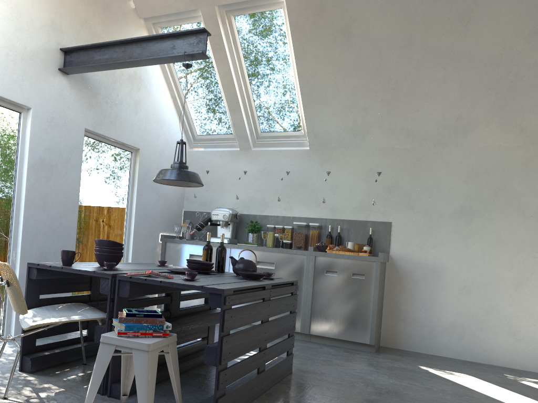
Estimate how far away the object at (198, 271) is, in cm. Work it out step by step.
Edges: (184, 270), (216, 271)
Actual size ≈ 27.0 cm
Apparent size = √((216 − 184)² + (271 − 270)²) = 32 px
Focal length ≈ 460 px
Distance = focal length × actual size ÷ apparent size = 460 × 27.0 ÷ 32 = 388.1 cm
